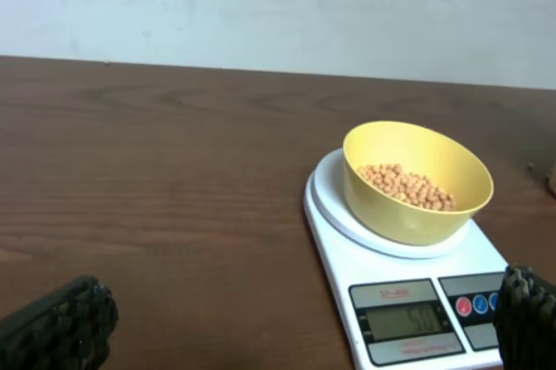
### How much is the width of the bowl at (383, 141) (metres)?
0.116 m

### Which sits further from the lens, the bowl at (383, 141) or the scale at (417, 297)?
The bowl

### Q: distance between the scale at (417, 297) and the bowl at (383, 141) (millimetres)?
140 mm

